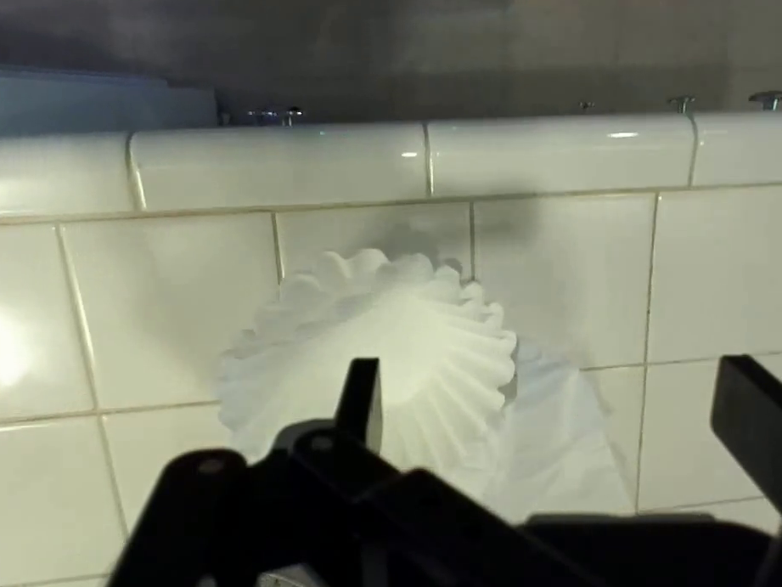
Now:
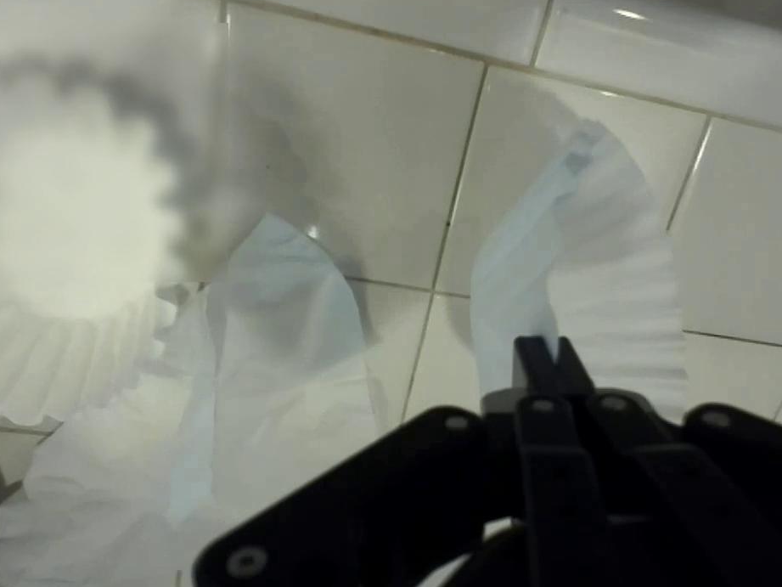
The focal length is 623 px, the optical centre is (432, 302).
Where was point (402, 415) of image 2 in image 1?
[637, 466]
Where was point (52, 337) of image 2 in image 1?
hidden
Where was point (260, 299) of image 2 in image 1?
[528, 403]
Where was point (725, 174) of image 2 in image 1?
out of view
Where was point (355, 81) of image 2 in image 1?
[567, 232]
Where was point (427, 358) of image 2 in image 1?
[649, 416]
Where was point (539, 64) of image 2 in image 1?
[695, 182]
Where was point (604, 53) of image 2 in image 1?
[740, 163]
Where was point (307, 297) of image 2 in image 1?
[559, 393]
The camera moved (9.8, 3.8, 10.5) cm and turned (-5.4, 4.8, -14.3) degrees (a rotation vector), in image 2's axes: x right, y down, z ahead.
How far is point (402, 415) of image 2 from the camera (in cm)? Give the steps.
Match in image 1: (637, 466)
Lens distortion: small
Corrected for the turn = (637, 466) rotated by (5.4, -4.8, 14.3) degrees = (540, 439)
Parallax in x = 540 − 402 = 138 px
Pixels from centre = 540 − 432 = 108 px
Depth = (focal length × move right − pixels from centre × move ahead) ÷ parallax = (623 × 9.8 − 108 × 10.5) ÷ 138 = (6105.4 − 1134) ÷ 138 = 4971.4 ÷ 138 = 36.0 cm
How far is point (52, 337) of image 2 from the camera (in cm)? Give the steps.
Match in image 1: hidden, so can't triangulate
Depth ≈ 29.5 cm
